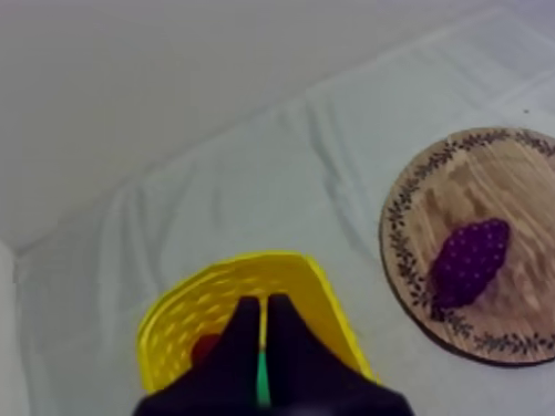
**Question:** Taking depth into account, what's the distance between the grapes at (471,260) and the pale wall at (102,90) in centimetres? Roughly is fine. Digits only.
**Answer:** 56

**Question:** Camera distance of the spot at pixel (425,331) in centimetres? Roughly is fine. Digits only.
**Answer:** 43

**Question:** Does the camera see the grapes at (471,260) at a greater distance than the pale wall at (102,90)?
**Answer:** No.

**Question:** What's the camera depth reading for the basket at (202,299) in centimetres? Roughly is fine. Digits only.
**Answer:** 43

**Question:** please estimate depth for the spot at pixel (6,339)
I need it in centimetres. Roughly is fine. Digits only.
**Answer:** 56

**Question:** Distance, the spot at pixel (491,37) to the basket at (202,299) in centimetres? Roughly is fine. Digits only.
**Answer:** 65

